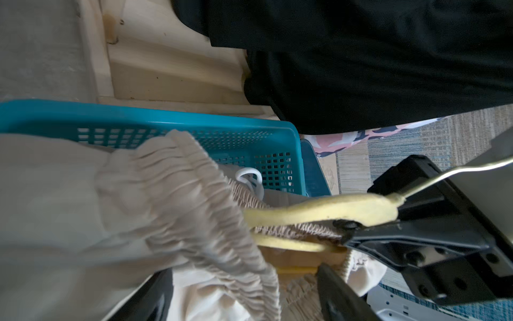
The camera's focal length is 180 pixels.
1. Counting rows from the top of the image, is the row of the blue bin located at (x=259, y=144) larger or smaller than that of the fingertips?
smaller
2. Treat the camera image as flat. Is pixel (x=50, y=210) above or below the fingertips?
above
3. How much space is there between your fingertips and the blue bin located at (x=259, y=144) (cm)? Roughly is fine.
approx. 24 centimetres
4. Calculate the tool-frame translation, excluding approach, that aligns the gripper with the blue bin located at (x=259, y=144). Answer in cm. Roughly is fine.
right by 2 centimetres, down by 4 centimetres
